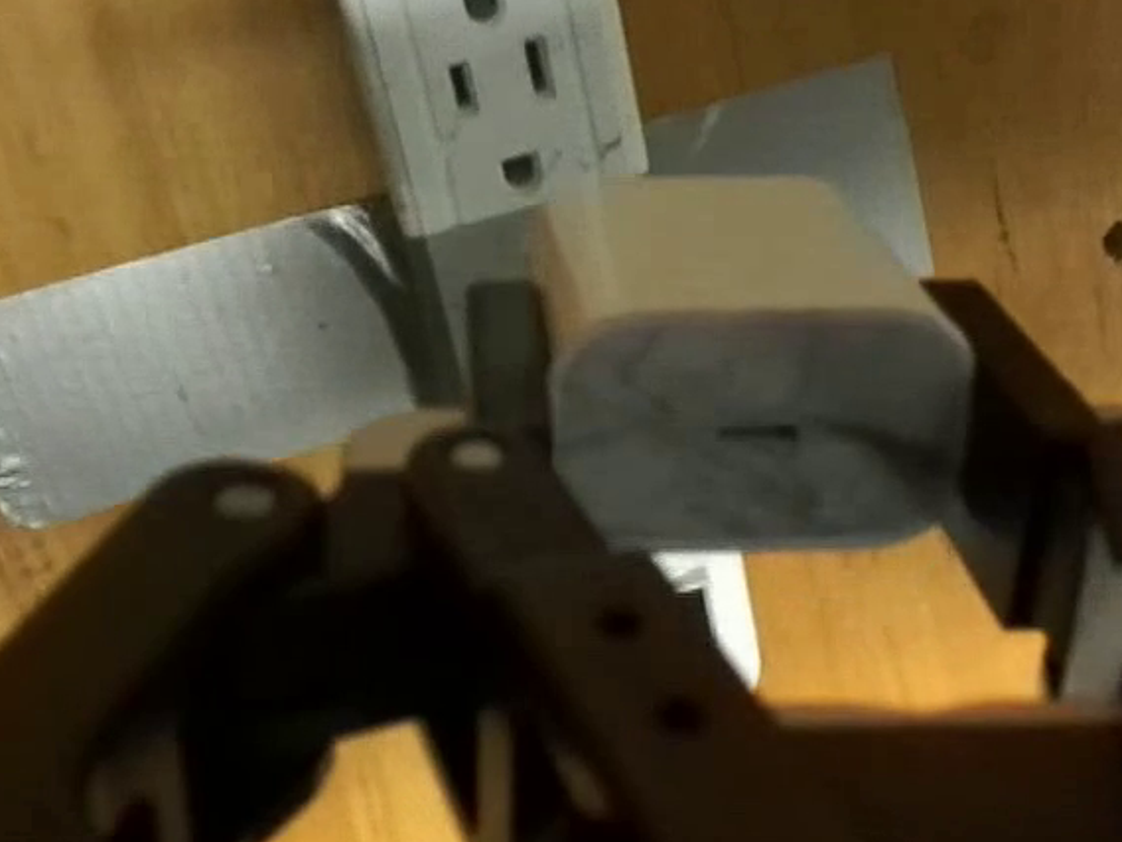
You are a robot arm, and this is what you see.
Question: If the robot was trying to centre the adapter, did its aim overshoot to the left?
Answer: yes

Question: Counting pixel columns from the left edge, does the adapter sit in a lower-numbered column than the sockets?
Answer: no

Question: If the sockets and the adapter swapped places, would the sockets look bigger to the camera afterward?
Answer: yes

